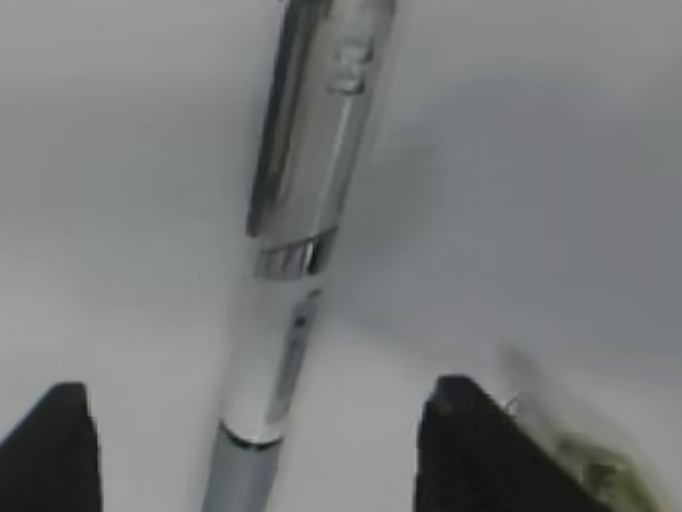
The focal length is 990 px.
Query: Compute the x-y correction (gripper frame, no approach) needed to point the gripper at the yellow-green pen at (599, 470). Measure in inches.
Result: 2.3in right, 1.4in down
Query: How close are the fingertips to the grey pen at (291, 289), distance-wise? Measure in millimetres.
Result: Around 38mm
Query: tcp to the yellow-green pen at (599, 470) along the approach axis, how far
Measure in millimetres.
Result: Around 31mm
